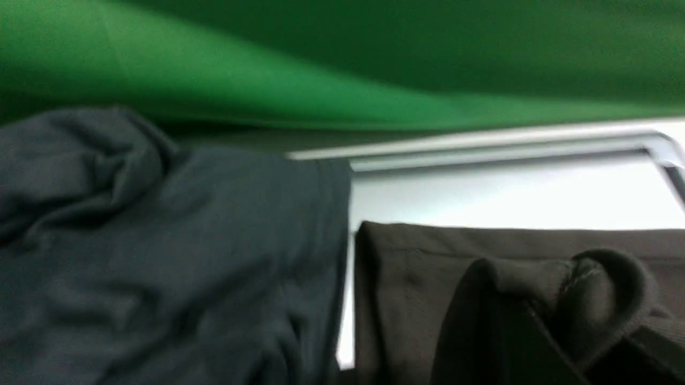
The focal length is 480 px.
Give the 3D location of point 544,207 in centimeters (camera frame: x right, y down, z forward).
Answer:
(9.6, 0.4, 23.2)

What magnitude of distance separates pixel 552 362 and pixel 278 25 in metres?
0.16

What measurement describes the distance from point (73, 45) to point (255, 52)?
0.220 ft

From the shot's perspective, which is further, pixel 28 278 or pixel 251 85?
pixel 251 85

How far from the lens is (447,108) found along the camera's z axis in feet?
0.80

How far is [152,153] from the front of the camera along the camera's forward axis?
0.585 ft

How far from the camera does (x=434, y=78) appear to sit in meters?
0.23

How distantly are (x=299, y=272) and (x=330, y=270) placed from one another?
1.7 centimetres

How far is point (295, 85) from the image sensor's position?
0.21 m

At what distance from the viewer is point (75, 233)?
0.524 ft

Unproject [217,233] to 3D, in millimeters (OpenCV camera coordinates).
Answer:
(-44, 12, 167)

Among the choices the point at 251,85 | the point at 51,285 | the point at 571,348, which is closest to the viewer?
the point at 571,348

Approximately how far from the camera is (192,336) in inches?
5.94

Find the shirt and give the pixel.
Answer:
(583, 289)

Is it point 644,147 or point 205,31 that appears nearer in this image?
point 205,31

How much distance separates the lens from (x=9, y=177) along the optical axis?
0.16 metres

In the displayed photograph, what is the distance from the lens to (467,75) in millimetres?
233

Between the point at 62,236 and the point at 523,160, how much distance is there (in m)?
0.21
